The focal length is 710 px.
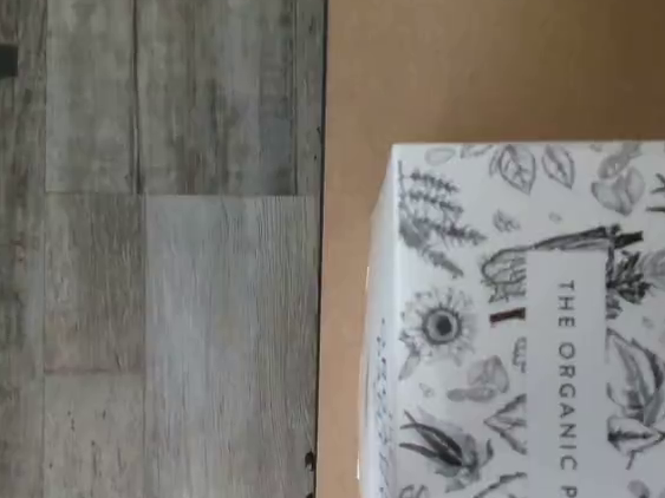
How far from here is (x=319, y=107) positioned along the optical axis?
39.6cm

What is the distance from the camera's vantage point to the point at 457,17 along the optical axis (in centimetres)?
32.1

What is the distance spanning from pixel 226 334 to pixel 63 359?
0.088m

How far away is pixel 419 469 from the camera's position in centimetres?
13.3

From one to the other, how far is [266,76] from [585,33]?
0.550ft

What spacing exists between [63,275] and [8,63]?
0.388 feet

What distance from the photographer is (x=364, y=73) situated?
0.321 m

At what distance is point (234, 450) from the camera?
1.273 feet

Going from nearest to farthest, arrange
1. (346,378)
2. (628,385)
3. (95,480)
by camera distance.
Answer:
(628,385) → (346,378) → (95,480)

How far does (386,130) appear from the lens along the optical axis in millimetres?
320

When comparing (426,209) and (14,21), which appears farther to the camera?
(14,21)

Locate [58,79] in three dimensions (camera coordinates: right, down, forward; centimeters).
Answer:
(-14.8, -9.1, 39.6)

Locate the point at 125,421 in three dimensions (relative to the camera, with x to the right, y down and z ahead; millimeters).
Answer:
(-112, 94, 389)

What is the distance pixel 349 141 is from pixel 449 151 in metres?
0.187

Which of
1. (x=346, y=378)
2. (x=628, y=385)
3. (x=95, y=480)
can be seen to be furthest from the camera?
(x=95, y=480)

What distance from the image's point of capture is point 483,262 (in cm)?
13.3

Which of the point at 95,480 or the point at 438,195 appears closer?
the point at 438,195

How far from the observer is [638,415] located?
12.8cm

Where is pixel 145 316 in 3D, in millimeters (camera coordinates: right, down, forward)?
(-101, 37, 391)

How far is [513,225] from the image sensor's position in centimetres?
13.3

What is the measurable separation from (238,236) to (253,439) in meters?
0.111

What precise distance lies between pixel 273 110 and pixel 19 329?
0.594 feet
